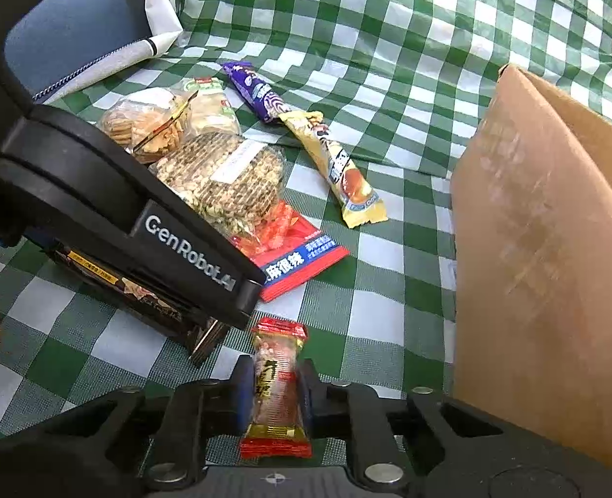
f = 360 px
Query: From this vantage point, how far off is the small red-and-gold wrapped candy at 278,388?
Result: 13cm
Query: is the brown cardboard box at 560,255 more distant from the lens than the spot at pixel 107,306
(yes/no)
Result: no
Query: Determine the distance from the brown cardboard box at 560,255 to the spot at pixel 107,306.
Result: 22cm
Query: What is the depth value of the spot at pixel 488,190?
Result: 23cm
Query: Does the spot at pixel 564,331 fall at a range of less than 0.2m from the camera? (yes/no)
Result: yes
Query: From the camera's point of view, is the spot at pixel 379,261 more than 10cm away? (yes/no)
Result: yes
